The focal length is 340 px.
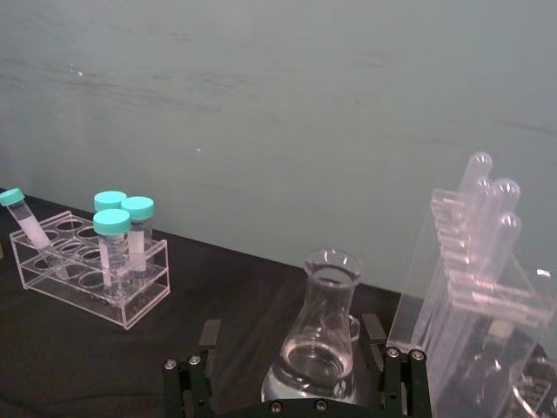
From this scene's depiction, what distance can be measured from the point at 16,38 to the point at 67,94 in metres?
0.175

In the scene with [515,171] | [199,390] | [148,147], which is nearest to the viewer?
[199,390]

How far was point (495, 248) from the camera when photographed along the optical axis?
0.191m

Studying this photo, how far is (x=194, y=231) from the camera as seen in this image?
902mm

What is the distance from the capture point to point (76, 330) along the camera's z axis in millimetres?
358

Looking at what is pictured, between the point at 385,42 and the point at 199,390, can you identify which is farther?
the point at 385,42

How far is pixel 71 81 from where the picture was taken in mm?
839

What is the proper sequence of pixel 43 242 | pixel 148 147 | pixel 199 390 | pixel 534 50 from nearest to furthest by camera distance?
pixel 199 390 < pixel 43 242 < pixel 534 50 < pixel 148 147

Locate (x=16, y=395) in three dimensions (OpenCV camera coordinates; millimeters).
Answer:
(-220, 157, 288)

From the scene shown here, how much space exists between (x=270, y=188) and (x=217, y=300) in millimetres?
394

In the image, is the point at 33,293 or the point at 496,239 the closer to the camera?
the point at 496,239

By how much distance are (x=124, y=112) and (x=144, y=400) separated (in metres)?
0.711

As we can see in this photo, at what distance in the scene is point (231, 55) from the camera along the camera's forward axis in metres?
0.687

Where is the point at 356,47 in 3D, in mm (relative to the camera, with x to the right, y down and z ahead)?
(142, -290, 608)

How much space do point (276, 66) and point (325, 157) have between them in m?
0.203

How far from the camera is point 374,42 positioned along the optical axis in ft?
1.955

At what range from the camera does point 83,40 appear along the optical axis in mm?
785

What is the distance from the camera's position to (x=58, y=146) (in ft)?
3.079

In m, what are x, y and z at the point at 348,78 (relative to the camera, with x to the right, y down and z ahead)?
(0.132, -0.242, 0.631)

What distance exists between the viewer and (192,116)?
77.1 cm

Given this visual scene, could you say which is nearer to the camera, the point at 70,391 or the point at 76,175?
the point at 70,391

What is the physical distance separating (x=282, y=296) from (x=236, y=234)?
0.442 meters

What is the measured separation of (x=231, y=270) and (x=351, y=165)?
0.349m
